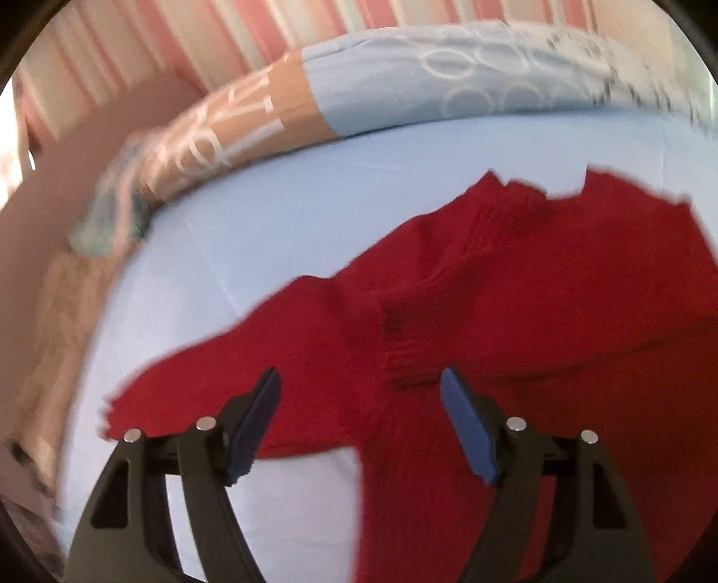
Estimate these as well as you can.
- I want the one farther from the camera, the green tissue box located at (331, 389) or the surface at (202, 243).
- No green tissue box in this image.
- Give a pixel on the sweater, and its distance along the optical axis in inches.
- (493, 291), 8 inches
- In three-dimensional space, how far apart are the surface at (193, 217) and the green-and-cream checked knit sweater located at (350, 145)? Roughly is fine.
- Not found.
